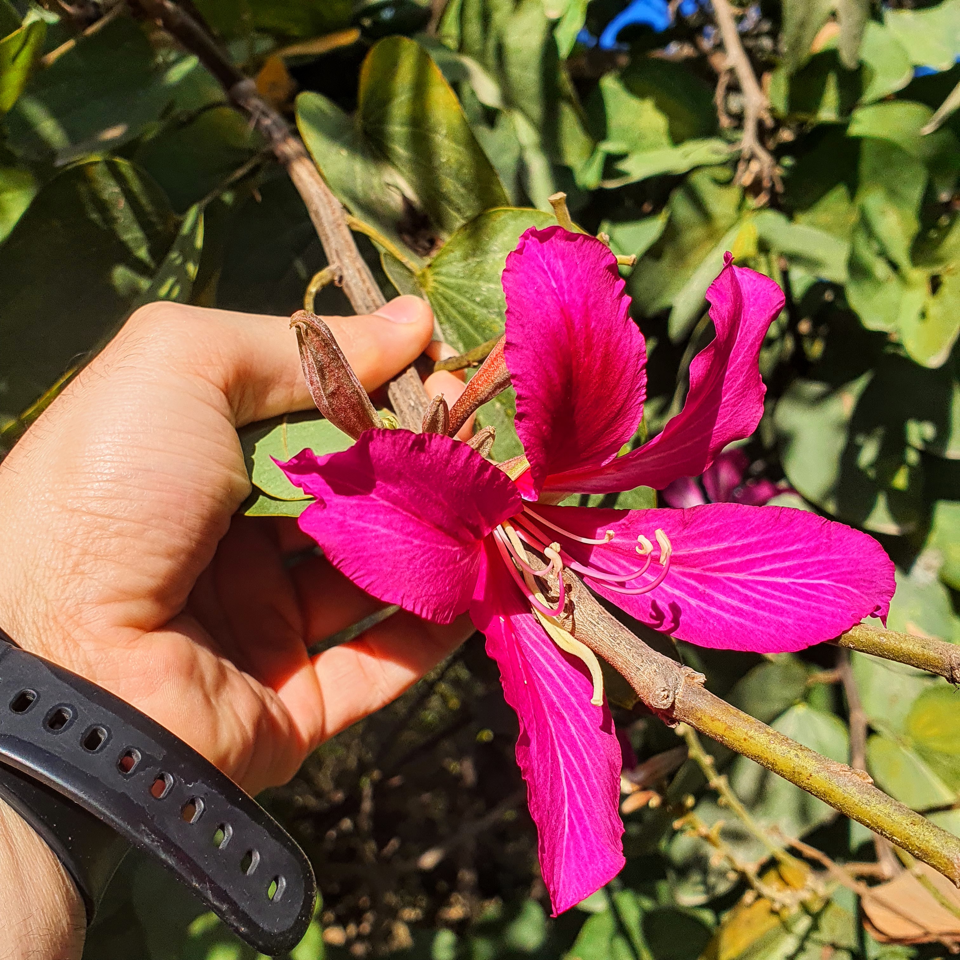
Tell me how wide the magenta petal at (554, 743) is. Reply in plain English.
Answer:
A gripper closing on the magenta petal at (554, 743) needs an opening of about 2.0 cm.
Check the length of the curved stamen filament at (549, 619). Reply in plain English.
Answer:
Lengthwise, the curved stamen filament at (549, 619) comes in at around 4.2 cm.
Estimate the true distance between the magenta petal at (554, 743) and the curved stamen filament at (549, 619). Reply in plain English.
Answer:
Straight-line distance, the magenta petal at (554, 743) to the curved stamen filament at (549, 619): 2.6 cm.
